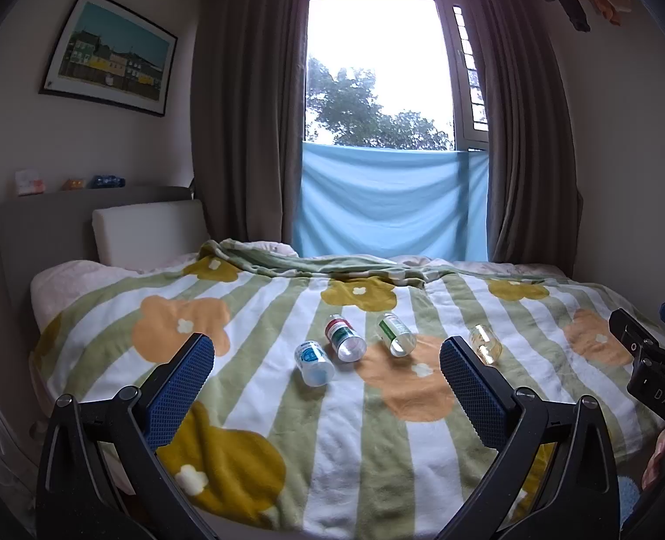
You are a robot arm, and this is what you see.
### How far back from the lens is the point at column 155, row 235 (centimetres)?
92.1 cm.

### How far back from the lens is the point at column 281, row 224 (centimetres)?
134.1 cm.

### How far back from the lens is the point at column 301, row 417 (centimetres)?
37.9 cm.

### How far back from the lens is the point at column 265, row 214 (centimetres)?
125.2 cm.

